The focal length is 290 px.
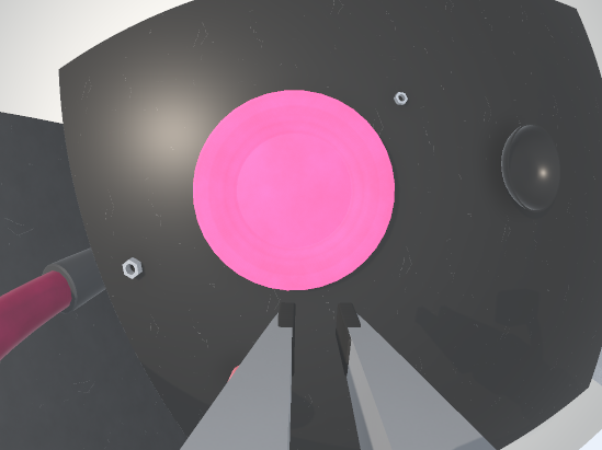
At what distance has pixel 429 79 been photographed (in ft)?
1.19

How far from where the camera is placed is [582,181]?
15.75 inches

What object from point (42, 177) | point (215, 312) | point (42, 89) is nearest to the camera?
point (215, 312)

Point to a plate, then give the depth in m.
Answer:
(293,189), 0.373 m

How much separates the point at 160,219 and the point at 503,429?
91.0 cm

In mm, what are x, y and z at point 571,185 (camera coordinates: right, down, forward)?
(542, -93, 400)

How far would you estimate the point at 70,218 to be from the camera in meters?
0.53

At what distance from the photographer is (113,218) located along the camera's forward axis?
1.203 ft

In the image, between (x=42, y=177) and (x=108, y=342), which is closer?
(x=42, y=177)

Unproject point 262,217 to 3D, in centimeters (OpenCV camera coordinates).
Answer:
(-5.0, -1.0, 37.5)

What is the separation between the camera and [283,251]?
381mm

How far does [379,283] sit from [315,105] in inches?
10.21

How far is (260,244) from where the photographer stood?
37.8cm

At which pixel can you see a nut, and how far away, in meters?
(404, 99), 0.362 meters

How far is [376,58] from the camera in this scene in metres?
0.36

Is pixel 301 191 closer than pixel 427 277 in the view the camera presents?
Yes

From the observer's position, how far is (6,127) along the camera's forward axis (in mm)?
338

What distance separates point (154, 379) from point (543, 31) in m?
1.01

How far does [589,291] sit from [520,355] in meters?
0.27
